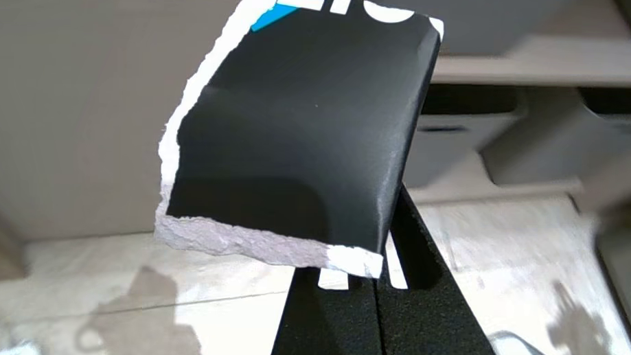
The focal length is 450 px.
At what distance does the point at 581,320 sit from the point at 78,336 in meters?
0.973

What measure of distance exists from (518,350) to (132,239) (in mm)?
627

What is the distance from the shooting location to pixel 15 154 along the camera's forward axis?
478mm

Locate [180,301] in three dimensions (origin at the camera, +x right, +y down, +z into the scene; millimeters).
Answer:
(-240, 219, 798)

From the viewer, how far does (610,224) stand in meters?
1.027

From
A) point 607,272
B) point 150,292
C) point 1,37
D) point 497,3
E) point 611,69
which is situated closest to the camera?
point 1,37

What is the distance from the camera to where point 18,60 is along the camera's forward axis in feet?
1.204

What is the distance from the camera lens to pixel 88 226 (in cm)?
68.8

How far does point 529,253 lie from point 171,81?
2.861ft

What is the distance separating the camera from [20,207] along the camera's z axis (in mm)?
583

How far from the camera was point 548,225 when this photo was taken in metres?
1.042

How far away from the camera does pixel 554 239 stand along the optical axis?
3.367 feet

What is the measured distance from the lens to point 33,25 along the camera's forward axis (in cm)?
34.0

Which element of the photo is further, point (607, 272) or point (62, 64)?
point (607, 272)

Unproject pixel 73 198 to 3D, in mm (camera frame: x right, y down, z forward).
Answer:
(-320, 28, 595)

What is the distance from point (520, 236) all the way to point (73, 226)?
2.919 ft

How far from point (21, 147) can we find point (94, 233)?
0.908ft

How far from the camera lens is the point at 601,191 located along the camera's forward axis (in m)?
1.005

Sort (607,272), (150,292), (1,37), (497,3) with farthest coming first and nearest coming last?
(607,272) > (150,292) > (497,3) > (1,37)

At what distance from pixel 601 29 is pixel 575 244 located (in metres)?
0.553

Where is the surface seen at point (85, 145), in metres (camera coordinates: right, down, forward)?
(-0.252, -0.036, 0.491)

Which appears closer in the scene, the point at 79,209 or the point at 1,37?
the point at 1,37
